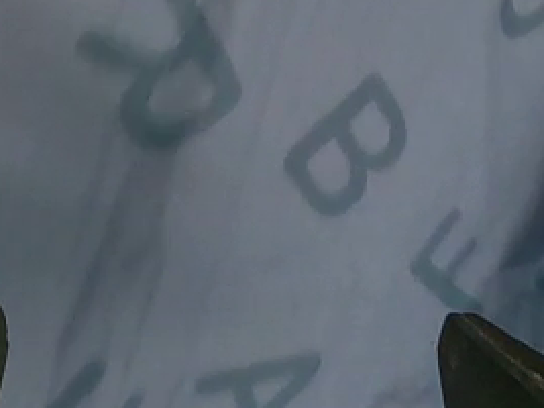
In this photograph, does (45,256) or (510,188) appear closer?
(45,256)

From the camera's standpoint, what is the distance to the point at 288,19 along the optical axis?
0.300 metres

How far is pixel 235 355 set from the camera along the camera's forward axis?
333mm

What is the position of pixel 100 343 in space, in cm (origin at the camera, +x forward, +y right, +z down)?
(29.9, -6.5, 5.3)

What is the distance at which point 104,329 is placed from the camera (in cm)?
29.9

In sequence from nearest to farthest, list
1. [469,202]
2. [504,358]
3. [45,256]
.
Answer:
[504,358] < [45,256] < [469,202]

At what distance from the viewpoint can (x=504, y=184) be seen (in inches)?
15.31

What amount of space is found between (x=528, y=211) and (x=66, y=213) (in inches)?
9.23

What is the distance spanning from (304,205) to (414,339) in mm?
104

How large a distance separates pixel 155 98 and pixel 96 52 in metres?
0.027

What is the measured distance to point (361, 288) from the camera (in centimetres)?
36.0

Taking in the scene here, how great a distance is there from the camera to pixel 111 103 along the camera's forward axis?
0.274 m

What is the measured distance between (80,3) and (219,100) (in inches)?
2.43

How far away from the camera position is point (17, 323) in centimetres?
28.0

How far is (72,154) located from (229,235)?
72mm

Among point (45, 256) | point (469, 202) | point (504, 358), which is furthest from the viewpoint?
point (469, 202)

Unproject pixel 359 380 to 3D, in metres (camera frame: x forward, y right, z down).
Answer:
(0.377, 0.041, 0.083)

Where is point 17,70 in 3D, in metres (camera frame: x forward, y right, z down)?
(0.255, -0.082, -0.043)

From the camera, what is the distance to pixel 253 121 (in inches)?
12.01

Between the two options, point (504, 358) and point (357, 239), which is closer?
point (504, 358)

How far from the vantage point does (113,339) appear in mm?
301
